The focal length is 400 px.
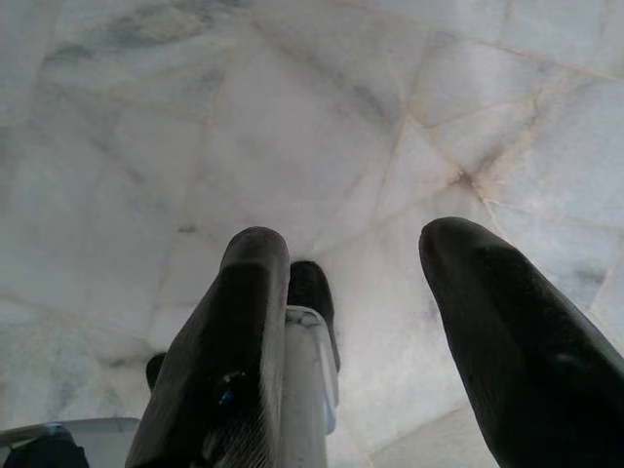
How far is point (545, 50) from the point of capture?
0.627 m

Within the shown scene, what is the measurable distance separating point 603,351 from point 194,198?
0.651 meters

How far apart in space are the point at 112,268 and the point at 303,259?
1.072ft

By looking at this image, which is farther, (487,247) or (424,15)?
(424,15)

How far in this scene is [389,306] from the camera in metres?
0.633

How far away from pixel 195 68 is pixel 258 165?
0.201 meters

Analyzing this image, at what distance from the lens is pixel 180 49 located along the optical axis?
66.8 cm

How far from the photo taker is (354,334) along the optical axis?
2.101ft

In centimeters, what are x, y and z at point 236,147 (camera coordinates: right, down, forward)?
(-12.9, -14.1, 65.4)

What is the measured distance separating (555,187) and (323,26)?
457mm

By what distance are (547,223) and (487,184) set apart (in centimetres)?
11.2

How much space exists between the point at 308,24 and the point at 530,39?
1.180 feet

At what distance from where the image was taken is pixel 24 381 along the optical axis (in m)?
0.678

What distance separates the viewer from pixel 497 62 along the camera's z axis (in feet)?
2.068

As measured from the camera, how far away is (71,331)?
67.1cm

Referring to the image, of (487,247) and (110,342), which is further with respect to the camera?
(110,342)

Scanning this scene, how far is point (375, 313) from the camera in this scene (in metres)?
0.636

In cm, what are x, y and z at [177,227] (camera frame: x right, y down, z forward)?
(-22.8, -0.8, 65.9)

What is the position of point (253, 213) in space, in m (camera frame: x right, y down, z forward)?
(-0.100, -0.031, 0.650)

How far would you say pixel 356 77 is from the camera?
2.107 feet
